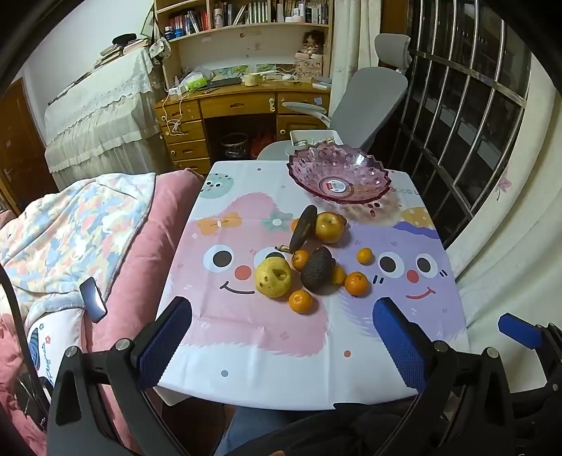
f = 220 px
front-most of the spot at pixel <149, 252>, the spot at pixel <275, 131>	The spot at pixel <149, 252>.
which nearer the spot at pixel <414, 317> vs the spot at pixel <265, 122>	The spot at pixel <414, 317>.
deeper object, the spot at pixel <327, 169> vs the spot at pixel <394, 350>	The spot at pixel <327, 169>.
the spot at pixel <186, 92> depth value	1.148 m.
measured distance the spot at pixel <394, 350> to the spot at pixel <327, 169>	0.598 m.
